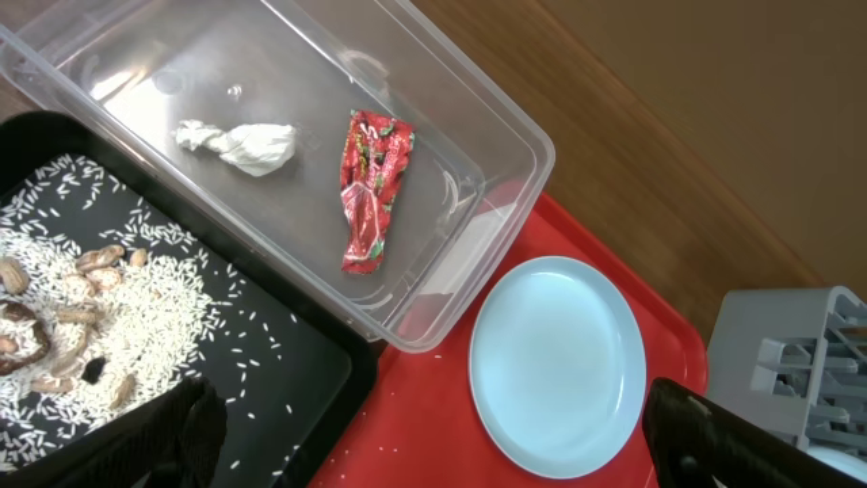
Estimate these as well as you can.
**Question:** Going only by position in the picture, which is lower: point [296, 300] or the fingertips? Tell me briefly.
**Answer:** The fingertips are lower in the picture.

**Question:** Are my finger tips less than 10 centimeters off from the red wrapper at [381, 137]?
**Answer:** no

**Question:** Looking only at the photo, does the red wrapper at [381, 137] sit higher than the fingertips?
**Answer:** Yes.

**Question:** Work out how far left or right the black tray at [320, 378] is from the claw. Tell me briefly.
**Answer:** Should be 8.2 centimeters left.

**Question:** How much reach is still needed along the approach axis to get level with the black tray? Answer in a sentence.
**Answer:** It's 17.2 centimeters.

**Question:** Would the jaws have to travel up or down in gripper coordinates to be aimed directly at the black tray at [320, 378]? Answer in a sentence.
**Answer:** You'd move down.

